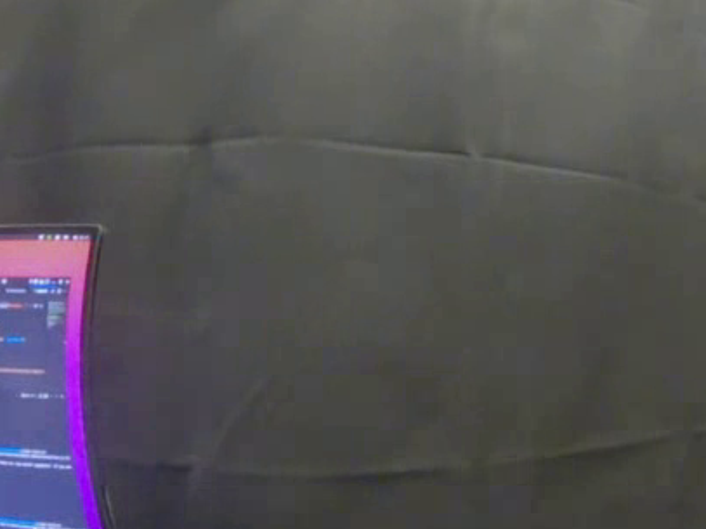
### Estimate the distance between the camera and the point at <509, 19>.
0.719 m

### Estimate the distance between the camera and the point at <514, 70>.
0.702 m

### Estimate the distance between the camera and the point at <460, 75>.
0.684 m

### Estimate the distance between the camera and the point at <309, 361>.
0.589 m

